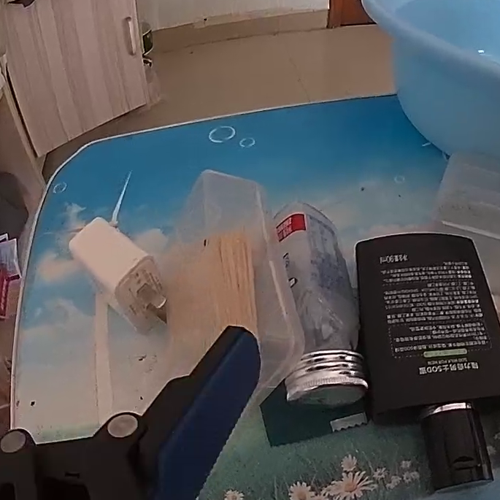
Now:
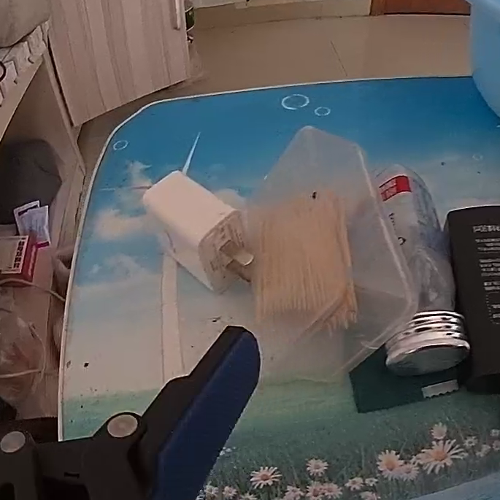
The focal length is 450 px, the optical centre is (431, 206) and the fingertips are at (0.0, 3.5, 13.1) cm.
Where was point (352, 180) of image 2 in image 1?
[254, 221]
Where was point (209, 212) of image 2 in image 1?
[125, 257]
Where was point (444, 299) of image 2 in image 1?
[340, 337]
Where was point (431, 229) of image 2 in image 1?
[327, 267]
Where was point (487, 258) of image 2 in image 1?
[392, 290]
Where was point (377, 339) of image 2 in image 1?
[272, 378]
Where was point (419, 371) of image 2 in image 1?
[327, 406]
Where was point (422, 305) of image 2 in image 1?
[314, 345]
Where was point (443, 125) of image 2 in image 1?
[368, 148]
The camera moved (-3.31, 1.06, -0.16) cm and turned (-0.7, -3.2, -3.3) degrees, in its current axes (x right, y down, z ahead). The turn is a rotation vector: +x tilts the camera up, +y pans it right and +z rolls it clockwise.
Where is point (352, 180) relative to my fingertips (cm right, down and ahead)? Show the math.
Same point in image 1: (254, 221)
Lens distortion: too large to triangulate
Estimated depth: about 17.4 cm
Right of the camera = (x - centre x) * depth / focal length = (352 - 431) * 17.4 / 450 = -3.1 cm
Down from the camera = (y - centre y) * depth / focal length = (180 - 206) * 17.4 / 450 = -1.0 cm
From the fingertips = (right, down, depth) - fingertips = (-3.1, -1.0, 17.4) - (0.0, 3.5, 13.1) = (-3.1, -4.5, 4.3) cm
Between the fingers? no
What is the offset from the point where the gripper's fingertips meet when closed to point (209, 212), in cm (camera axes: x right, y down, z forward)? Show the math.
Same point in image 1: (125, 257)
Lens distortion: too large to triangulate
Estimated depth: about 17.0 cm
Right of the camera: about -9.2 cm
Down from the camera: about 0.2 cm
From the fingertips = (right, down, depth) - fingertips = (-9.2, 0.2, 17.0) - (0.0, 3.5, 13.1) = (-9.2, -3.3, 3.9) cm
Between the fingers? no
